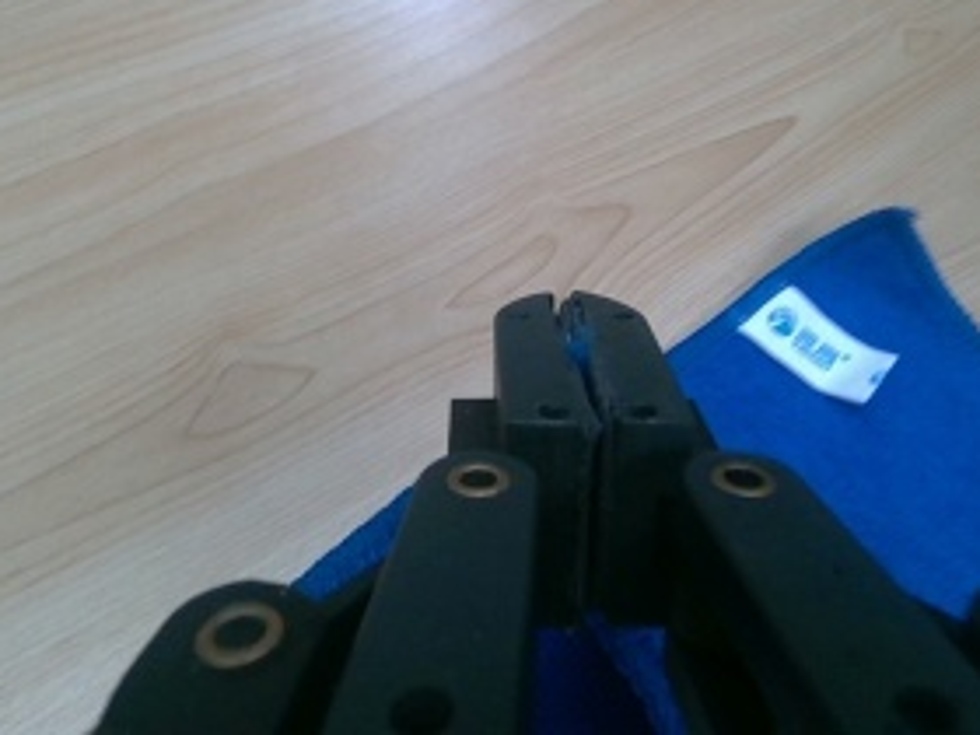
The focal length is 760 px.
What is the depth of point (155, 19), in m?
0.235
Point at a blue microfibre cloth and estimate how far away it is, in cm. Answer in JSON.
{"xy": [974, 488], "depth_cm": 18.1}
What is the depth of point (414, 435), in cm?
17.4
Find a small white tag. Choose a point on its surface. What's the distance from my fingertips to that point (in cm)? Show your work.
Where the fingertips would meet: pixel (548, 365), depth ≈ 11.4 cm
Small white tag: pixel (834, 362), depth ≈ 19.2 cm
Forward = object depth - fingertip depth = 19.2 - 11.4 = 7.8 cm
Right of the fingertips ≈ 7.9 cm
Down from the fingertips ≈ 0.4 cm
Total distance = √(forward² + right² + down²) = √(7.8² + 7.9² + 0.4²) = 11.1 cm
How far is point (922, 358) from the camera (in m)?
0.197
